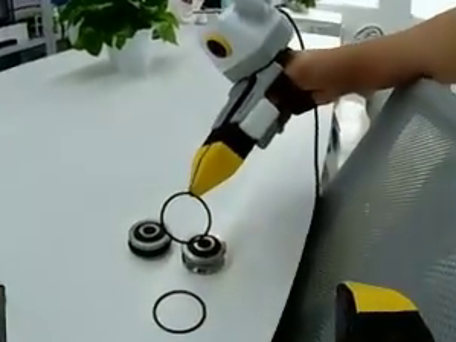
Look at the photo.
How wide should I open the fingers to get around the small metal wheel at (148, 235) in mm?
about 40 mm
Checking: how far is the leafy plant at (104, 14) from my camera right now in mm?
about 858 mm
